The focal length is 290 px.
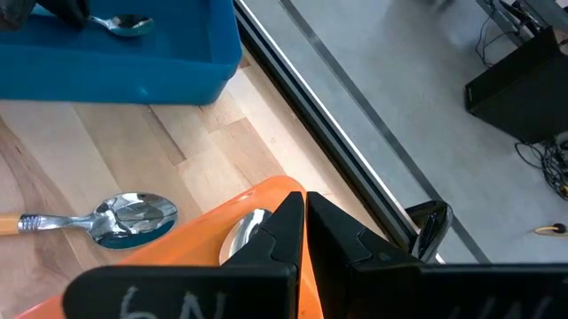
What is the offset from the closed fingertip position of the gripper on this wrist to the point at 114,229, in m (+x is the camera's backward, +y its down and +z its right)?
(-0.087, 0.032, -0.126)

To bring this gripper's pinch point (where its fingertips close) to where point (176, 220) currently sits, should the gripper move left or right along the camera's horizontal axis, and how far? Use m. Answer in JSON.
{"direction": "left", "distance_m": 0.088}

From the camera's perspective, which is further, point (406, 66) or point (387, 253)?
point (406, 66)

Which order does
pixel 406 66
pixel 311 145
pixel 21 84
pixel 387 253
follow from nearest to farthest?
1. pixel 387 253
2. pixel 21 84
3. pixel 311 145
4. pixel 406 66

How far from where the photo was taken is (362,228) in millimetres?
76

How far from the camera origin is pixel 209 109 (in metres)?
0.28

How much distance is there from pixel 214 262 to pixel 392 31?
2.23 metres

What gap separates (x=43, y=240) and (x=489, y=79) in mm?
2298

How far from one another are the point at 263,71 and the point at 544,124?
2.30m

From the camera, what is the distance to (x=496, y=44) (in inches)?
93.30

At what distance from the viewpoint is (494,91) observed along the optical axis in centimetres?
176.9

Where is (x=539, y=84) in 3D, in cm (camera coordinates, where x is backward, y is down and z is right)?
(-162.5, -40.4, 146.0)

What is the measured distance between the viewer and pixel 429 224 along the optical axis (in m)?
0.28

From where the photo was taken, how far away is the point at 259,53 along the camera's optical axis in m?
0.33

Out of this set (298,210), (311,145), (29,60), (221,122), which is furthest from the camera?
(311,145)

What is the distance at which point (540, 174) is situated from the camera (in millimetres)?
1933

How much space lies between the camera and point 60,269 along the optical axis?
7.50 inches

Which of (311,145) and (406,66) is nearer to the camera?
(311,145)

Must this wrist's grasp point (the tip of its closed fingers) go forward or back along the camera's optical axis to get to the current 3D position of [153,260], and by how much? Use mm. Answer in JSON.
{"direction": "forward", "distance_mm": 101}

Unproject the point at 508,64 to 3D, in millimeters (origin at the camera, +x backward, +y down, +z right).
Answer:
(-1738, -557, 1379)

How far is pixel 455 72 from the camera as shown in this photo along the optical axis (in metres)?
2.11

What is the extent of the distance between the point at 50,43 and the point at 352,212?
1.043 ft

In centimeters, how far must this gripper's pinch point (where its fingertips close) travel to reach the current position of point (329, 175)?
19.3

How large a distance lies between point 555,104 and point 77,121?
2.34 metres

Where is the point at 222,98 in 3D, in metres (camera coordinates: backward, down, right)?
(-0.293, -0.058, -0.061)

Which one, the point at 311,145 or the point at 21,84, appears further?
the point at 311,145

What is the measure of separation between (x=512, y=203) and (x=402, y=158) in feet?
2.62
